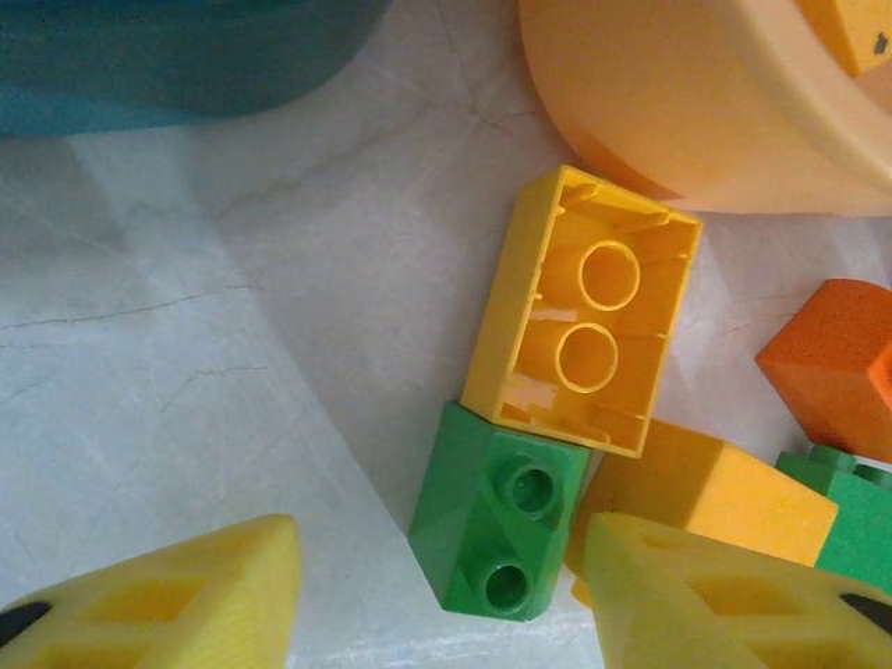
need width of the green sloped brick
(a) 1.2 cm
(b) 1.9 cm
(c) 3.1 cm
(d) 5.0 cm
Answer:
c
depth from camera for the green sloped brick
(a) 18.7 cm
(b) 9.1 cm
(c) 2.2 cm
(d) 4.4 cm
Answer:
b
